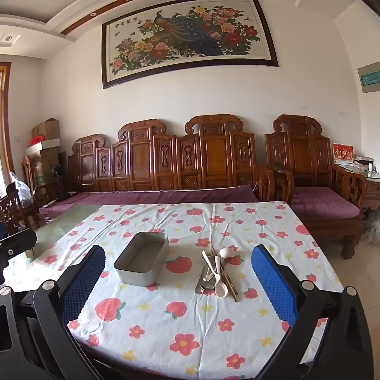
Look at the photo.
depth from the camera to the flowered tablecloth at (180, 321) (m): 0.317
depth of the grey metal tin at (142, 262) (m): 0.526
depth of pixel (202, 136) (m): 1.537
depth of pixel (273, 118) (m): 1.419
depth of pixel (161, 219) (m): 0.821
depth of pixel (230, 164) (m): 1.510
